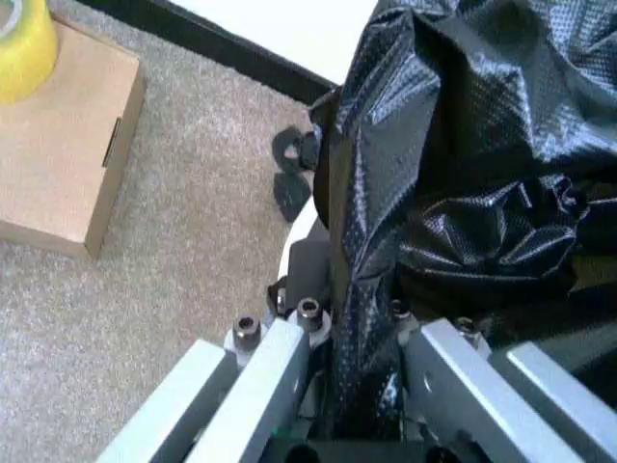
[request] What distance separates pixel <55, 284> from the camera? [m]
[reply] 0.339
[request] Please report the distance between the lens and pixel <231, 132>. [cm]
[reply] 46.6
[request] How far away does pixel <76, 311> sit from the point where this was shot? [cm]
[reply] 34.1
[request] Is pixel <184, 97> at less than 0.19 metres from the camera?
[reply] no
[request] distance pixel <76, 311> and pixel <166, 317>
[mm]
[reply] 92
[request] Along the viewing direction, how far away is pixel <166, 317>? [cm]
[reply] 37.6
